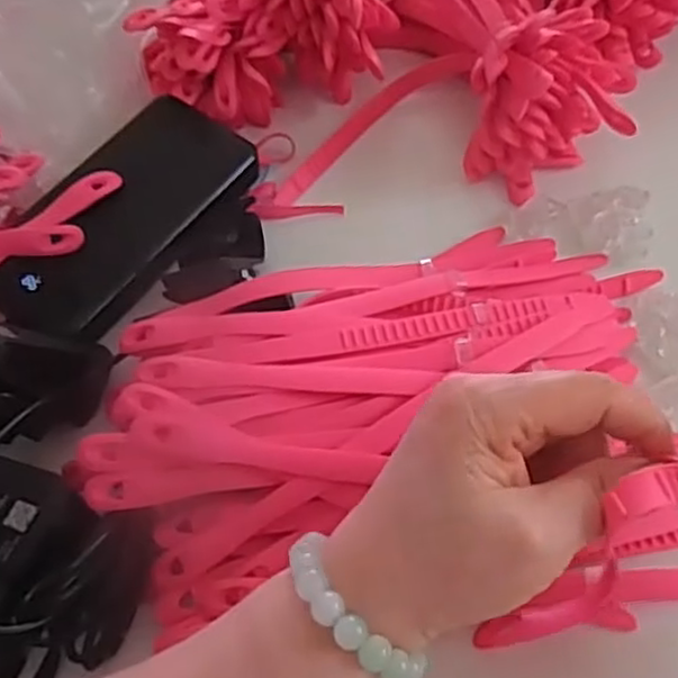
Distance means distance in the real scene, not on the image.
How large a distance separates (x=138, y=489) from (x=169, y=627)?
0.057 m

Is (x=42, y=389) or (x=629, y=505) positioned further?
(x=42, y=389)

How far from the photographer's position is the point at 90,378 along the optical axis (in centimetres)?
37.8

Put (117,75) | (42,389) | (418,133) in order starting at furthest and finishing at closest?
(418,133)
(117,75)
(42,389)

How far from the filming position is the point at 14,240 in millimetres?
400

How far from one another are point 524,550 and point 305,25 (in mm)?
367

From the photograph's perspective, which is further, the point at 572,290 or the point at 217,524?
the point at 572,290

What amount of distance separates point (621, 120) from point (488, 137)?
0.071 meters

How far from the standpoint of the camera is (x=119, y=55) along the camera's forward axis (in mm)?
467

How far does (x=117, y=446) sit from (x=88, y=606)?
0.063 m

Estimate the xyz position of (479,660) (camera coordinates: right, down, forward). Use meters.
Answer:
(0.057, 0.129, 0.307)

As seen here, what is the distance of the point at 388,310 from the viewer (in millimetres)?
370

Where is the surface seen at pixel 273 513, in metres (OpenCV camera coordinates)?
(-0.027, 0.073, 0.325)

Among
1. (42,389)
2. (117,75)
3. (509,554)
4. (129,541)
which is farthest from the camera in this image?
(117,75)

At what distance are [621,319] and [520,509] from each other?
0.628ft

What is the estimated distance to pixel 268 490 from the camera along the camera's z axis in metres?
0.327

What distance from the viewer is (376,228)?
513 mm

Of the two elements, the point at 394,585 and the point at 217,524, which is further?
the point at 217,524

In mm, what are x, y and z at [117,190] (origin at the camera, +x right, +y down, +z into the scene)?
(-120, -80, 431)

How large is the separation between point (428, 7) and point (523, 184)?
5.38 inches

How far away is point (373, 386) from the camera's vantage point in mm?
343

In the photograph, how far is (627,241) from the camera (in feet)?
1.326

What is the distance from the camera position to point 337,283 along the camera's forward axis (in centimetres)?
38.4
